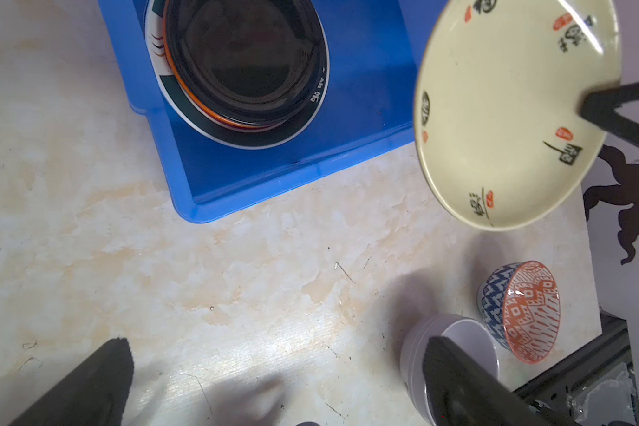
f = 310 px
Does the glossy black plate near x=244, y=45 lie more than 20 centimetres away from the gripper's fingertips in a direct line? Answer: yes
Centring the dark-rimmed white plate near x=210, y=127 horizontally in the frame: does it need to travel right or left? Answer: right
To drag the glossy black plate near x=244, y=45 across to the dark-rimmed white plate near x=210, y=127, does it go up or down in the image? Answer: down
